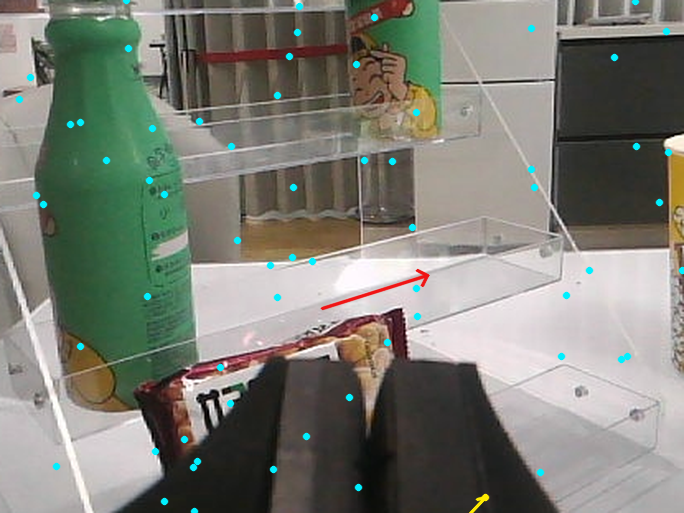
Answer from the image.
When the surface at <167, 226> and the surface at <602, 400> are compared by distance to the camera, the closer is the surface at <167, 226>.
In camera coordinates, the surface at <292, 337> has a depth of 0.41 meters.
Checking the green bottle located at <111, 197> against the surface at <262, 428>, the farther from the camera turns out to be the green bottle located at <111, 197>.
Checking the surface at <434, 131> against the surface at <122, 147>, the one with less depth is the surface at <122, 147>.
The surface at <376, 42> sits 0.54 meters from the camera.
